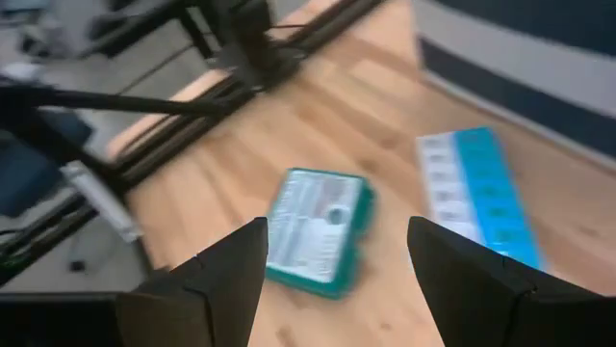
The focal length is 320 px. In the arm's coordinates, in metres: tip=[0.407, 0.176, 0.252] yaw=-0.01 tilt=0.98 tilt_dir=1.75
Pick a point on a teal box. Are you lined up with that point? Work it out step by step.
Teal box: pixel (321, 212)
Where the gripper would land, going straight down: (389, 333)
Error right in the picture: about -0.058 m
Error up in the picture: about 0.127 m
Picture right, in the arm's axes = (cos(yaw), sin(yaw)) = (cos(-0.01), sin(-0.01)) = (1.000, -0.010)
Picture up, in the arm's axes = (-sin(yaw), cos(yaw)) = (0.010, 1.000)
Move = error right * picture right + error up * picture up = -0.058 * (1.000, -0.010) + 0.127 * (0.010, 1.000) = (-0.057, 0.128) m
Target = tip + move = (0.407, 0.176) + (-0.057, 0.128) = (0.350, 0.304) m
Distance to move = sqrt((-0.057)^2 + 0.128^2) = 0.140 m
Lined up (within 0.02 m)? 0.140 >= 0.02, so no
